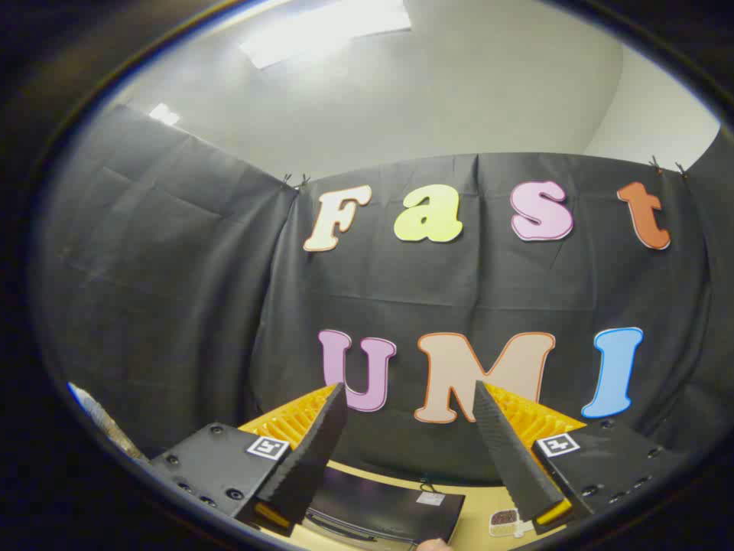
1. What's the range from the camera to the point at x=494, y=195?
roughly 67.3 cm
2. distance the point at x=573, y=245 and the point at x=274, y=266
roughly 106.6 cm
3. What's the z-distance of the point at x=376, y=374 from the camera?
roughly 68.3 cm
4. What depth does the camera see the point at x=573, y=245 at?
roughly 50.3 cm
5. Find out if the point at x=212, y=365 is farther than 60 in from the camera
no
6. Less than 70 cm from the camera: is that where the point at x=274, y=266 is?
no
